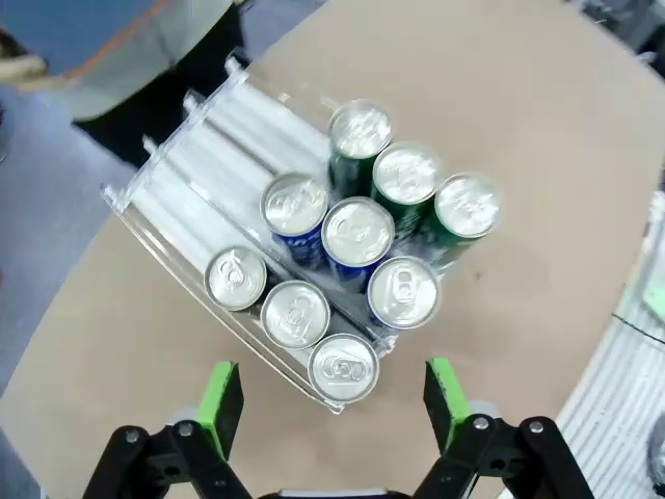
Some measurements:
Q1. Quick one: is the can at (343,368) under 3 cm wide? Answer yes or no.
A1. no

Q2. For this image, determine the depth of the can at (343,368). Report lengths in cm. Roughly is fine. Just the number.
A2. 27

